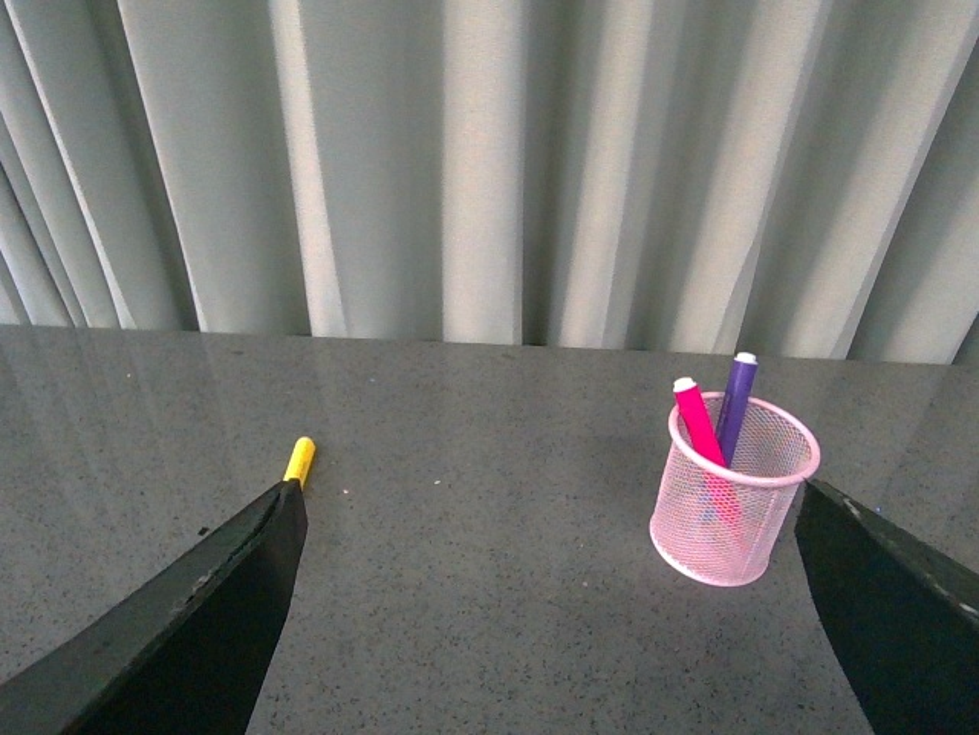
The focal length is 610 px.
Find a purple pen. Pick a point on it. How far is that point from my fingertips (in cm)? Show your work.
Where the fingertips would meet: pixel (542, 505), depth ≈ 10.2 cm
Purple pen: pixel (745, 363), depth ≈ 35.9 cm
Forward = object depth - fingertip depth = 35.9 - 10.2 = 25.7 cm
Right of the fingertips ≈ 14.2 cm
Down from the fingertips ≈ -2.9 cm
Distance = √(forward² + right² + down²) = √(25.7² + 14.2² + (-2.9)²) = 29.5 cm
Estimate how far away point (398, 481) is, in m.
0.470
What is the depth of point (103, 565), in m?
0.391
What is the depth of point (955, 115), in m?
0.560
